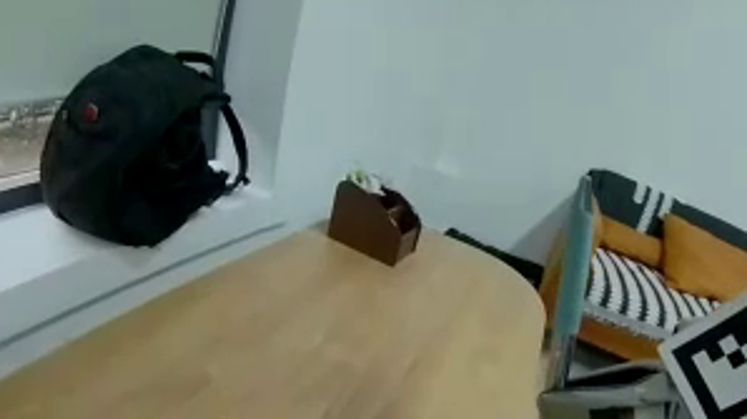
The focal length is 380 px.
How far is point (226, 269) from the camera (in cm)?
55.6
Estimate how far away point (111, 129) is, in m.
0.514
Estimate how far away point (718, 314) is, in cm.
17.4
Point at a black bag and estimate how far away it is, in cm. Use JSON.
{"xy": [124, 169], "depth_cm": 52.9}
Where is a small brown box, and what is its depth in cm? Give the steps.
Position in the image: (379, 227)
Endpoints: (331, 215), (417, 233)
Size in pixels = sqrt((417 - 331)^2 + (233 - 215)^2) = 88 px
True size ≈ 17.4 cm
Distance from the camera = focal length * true size / size in pixels = 380 * 17.4 / 88 = 75.1 cm
